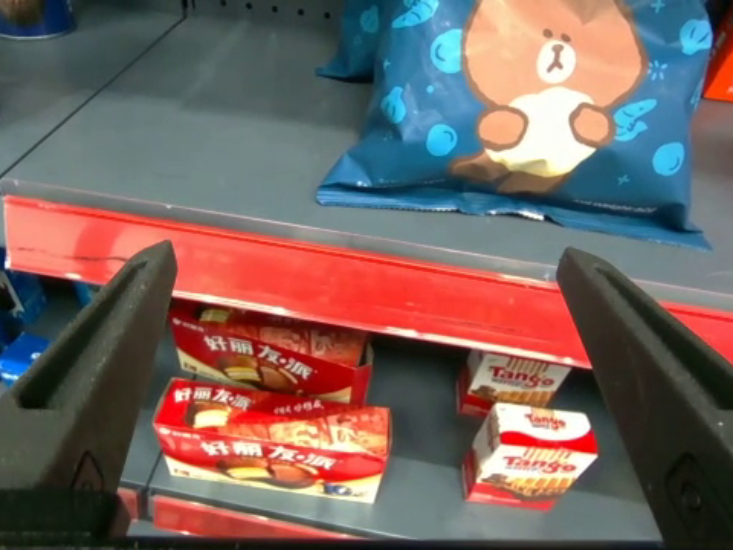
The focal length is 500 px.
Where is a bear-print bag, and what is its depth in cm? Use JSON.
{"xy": [536, 100], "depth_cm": 24.4}
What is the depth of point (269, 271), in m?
0.27
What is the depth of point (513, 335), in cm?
26.8
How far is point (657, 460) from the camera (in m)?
0.09
